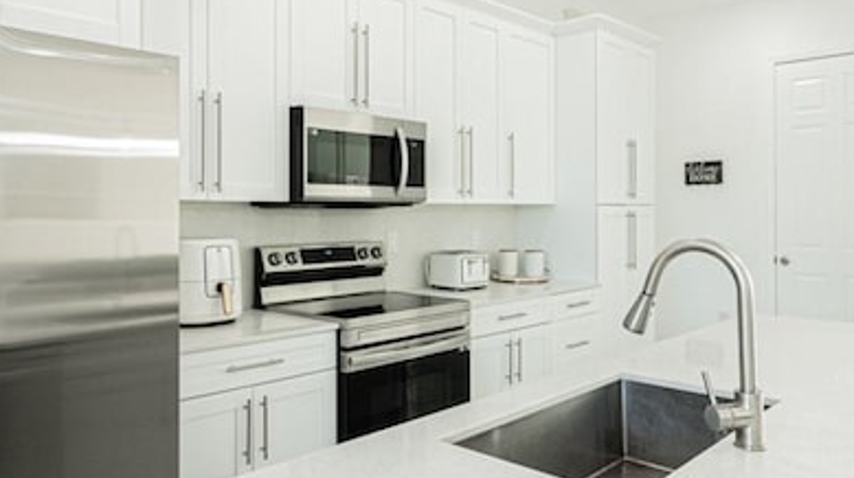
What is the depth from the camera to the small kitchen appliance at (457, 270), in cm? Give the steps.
Edge pixels: (424, 270), (490, 270)
Real span across the line of sight ~ 36.0 cm
Apparent span = 490 - 424 = 66 px
Focal length ~ 710 px
Depth = focal length * real span / apparent span = 710 * 36.0 / 66 = 387.3 cm
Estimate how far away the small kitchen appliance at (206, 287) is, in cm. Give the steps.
Edge pixels: (210, 238), (210, 324)
Real span across the line of sight ~ 32.0 cm
Apparent span = 324 - 238 = 86 px
Depth = focal length * real span / apparent span = 710 * 32.0 / 86 = 264.2 cm
